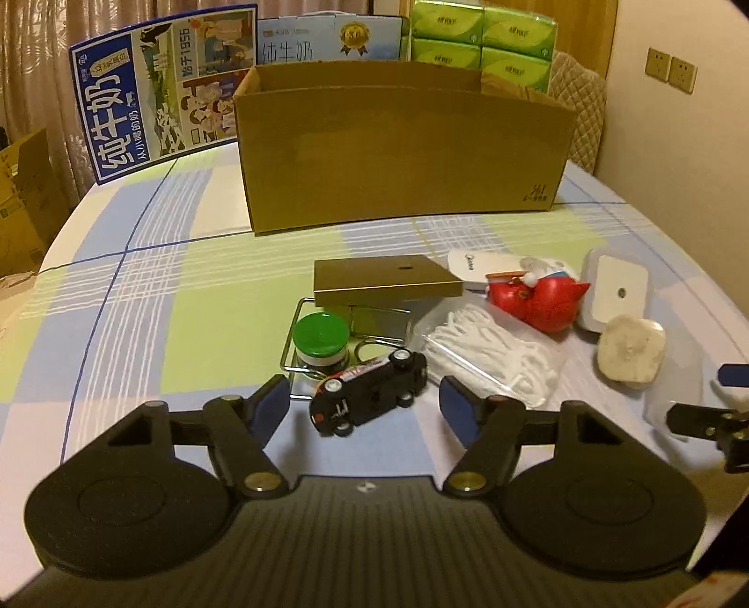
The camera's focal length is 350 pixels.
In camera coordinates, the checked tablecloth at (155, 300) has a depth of 23.8 cm.
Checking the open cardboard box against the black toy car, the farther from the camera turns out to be the open cardboard box.
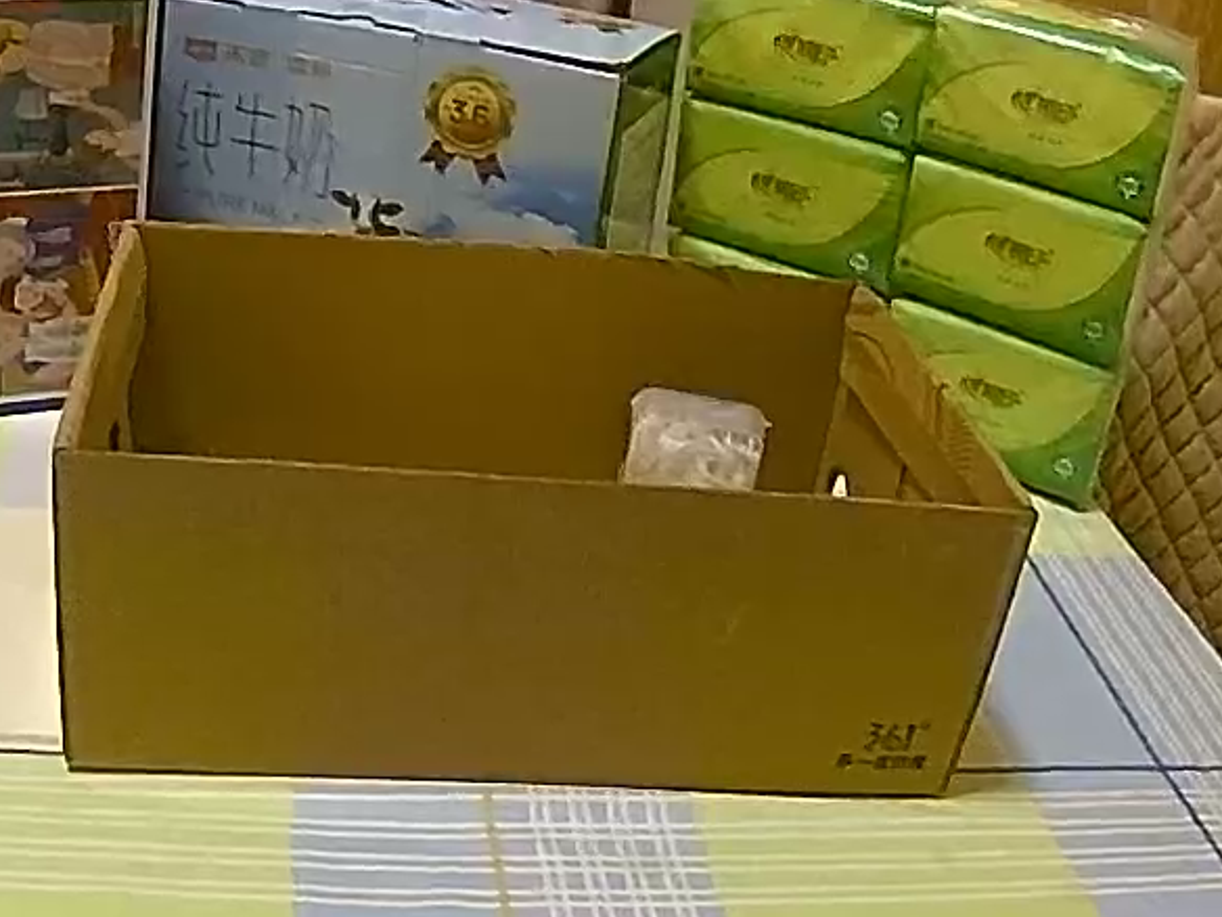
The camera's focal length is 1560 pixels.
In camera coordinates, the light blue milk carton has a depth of 72.2 cm.
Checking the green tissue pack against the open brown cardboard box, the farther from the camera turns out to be the green tissue pack.
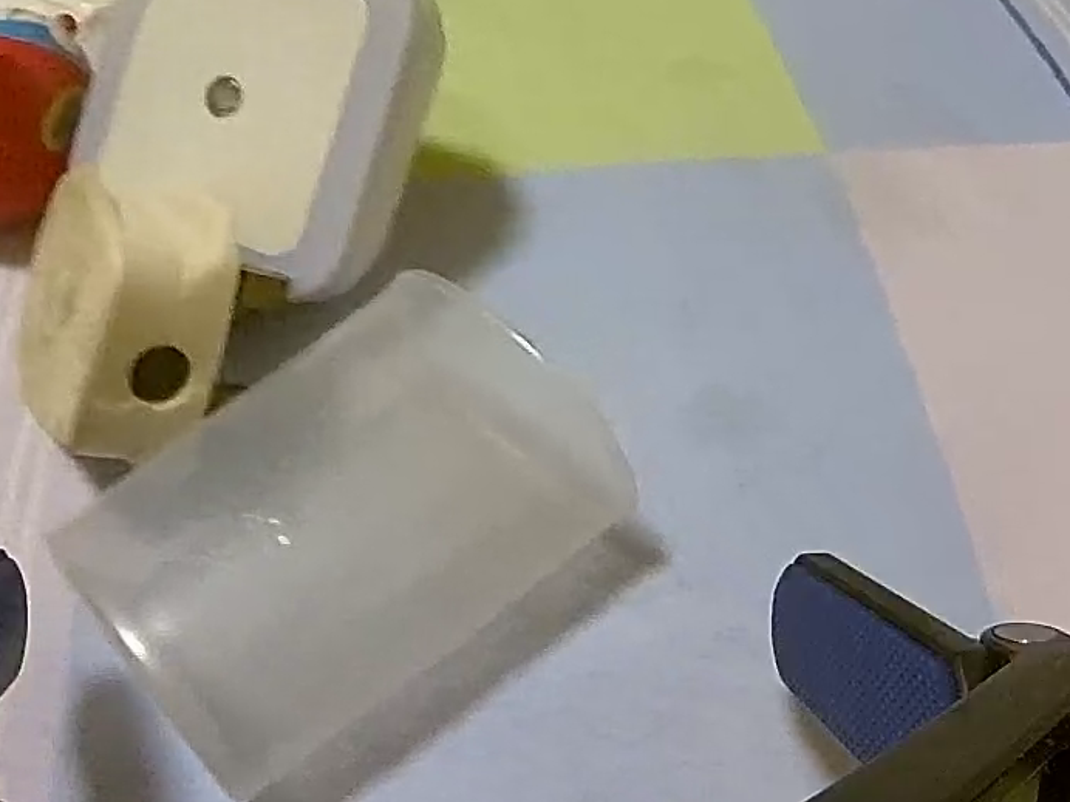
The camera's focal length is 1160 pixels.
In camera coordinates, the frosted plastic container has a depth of 16.0 cm.
